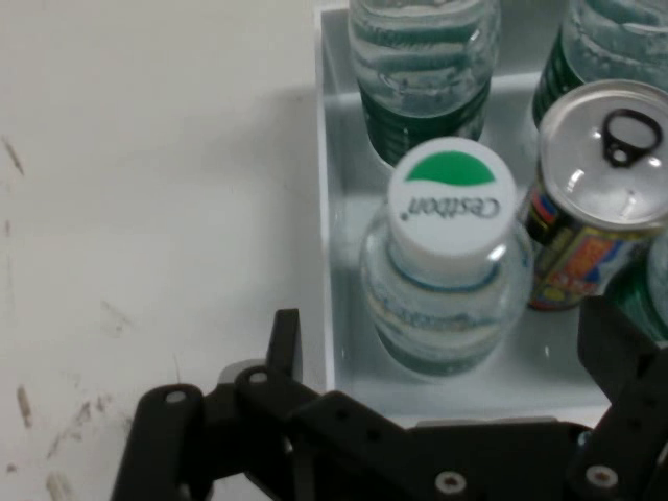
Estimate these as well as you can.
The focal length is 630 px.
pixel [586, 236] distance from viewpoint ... 22 cm
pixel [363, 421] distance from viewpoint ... 11 cm
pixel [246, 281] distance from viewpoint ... 36 cm
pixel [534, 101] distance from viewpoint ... 32 cm
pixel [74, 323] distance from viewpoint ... 36 cm
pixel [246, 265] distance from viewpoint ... 36 cm
